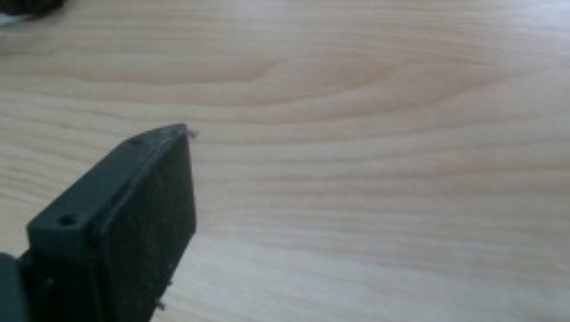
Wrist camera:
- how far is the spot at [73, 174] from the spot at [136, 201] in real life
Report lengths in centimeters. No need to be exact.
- 15 cm
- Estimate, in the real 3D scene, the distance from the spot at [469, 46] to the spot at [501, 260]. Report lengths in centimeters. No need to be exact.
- 9 cm
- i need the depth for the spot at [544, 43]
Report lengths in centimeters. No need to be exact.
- 18 cm
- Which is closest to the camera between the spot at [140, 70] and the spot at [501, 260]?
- the spot at [501, 260]
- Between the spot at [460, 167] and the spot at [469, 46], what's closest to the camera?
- the spot at [460, 167]
